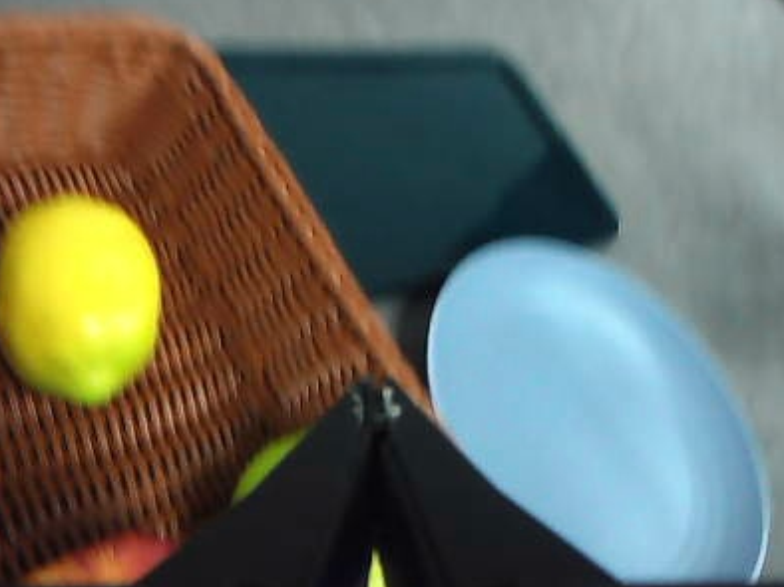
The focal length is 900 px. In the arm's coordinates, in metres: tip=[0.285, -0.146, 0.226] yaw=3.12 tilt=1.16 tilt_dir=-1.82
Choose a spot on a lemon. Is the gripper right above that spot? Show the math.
Lemon: pixel (78, 297)
Where the gripper would land: below the picture
Error right in the picture ≈ -0.034 m
Error up in the picture ≈ 0.116 m
Picture right, in the arm's axes = (cos(yaw), sin(yaw)) = (cos(3.12), sin(3.12)) = (-1.000, 0.022)
Picture up, in the arm's axes = (-sin(yaw), cos(yaw)) = (-0.022, -1.000)
Move = error right · picture right + error up · picture up = -0.034 · (-1.000, 0.022) + 0.116 · (-0.022, -1.000) = (0.031, -0.117) m
Goal = tip + move = (0.285, -0.146) + (0.031, -0.117) = (0.316, -0.263) m
Length of the move = √(0.031² + (-0.117)²) = 0.121 m
Lined up (within 0.02 m)? 0.121 ≥ 0.02, so no
